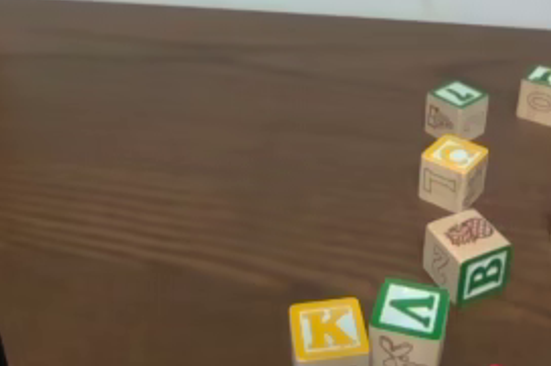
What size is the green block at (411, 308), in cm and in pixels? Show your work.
Actual span: about 3.0 cm
Edges: (376, 300), (446, 316)
Apparent span = sqrt((446 - 376)^2 + (316 - 300)^2) = 72 px
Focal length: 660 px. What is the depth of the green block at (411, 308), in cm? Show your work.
Distance from the camera = focal length * actual span / apparent span = 660 * 3.0 / 72 = 27.5 cm
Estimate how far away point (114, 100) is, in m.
0.502
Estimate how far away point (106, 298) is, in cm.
32.9
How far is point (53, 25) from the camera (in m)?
0.629
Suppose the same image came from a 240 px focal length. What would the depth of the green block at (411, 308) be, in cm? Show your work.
Distance from the camera = focal length * actual span / apparent span = 240 * 3.0 / 72 = 10.0 cm
